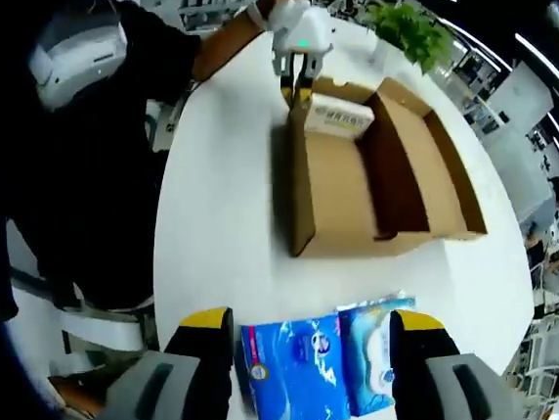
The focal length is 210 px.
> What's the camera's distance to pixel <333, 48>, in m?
~0.646 metres
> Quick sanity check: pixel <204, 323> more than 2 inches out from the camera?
yes
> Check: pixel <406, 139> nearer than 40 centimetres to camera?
yes
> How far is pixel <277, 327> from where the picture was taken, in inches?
~6.5 inches
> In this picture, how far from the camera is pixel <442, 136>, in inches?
~12.2 inches
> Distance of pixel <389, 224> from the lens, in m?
~0.285 metres
